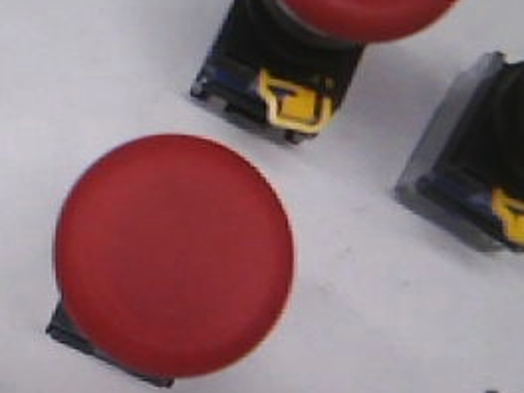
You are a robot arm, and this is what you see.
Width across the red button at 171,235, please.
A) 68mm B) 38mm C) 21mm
B)
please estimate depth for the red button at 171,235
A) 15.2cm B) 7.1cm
A)
